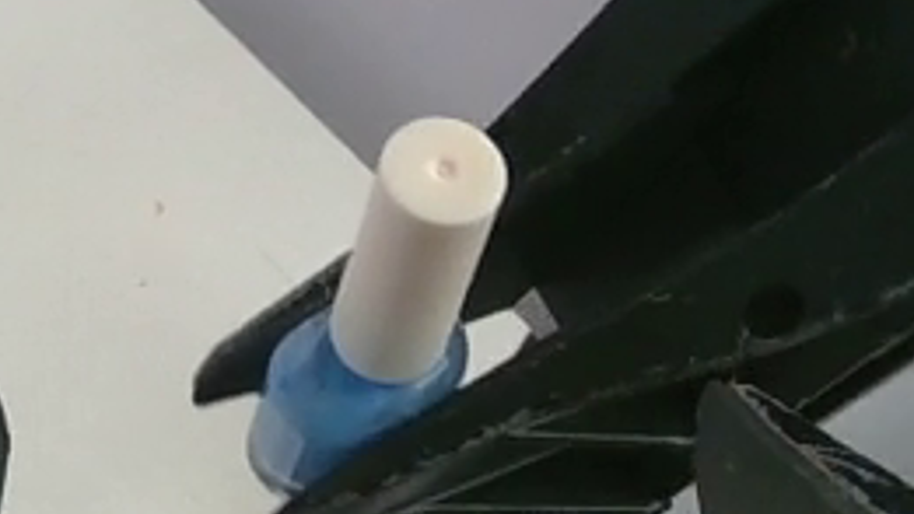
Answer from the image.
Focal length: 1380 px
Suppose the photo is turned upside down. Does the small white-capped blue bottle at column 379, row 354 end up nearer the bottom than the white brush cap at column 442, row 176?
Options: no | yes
no
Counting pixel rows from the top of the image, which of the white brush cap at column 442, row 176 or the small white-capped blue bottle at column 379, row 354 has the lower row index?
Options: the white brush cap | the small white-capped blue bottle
the white brush cap
